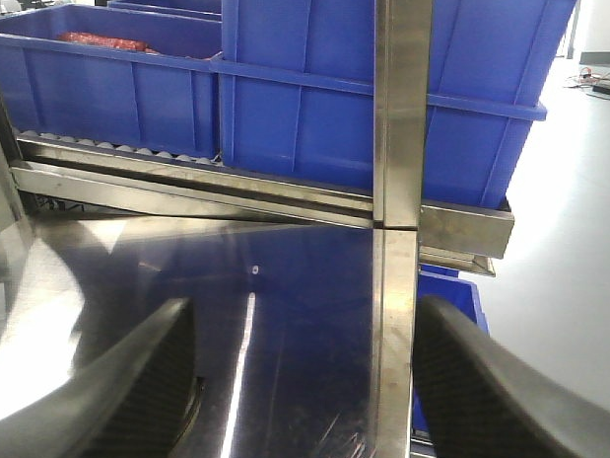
What's the spatial distance between the spot at pixel (279, 99) and the spot at pixel (440, 311)? Answer in cm. Number only. 64.4
What's the spatial distance between the spot at pixel (333, 381) and the spot at pixel (218, 67)? Answer in cm. Number only. 47.2
What's the spatial distance between the spot at pixel (309, 90) and the spot at pixel (538, 236)? Answer in cm. Number only. 140.3
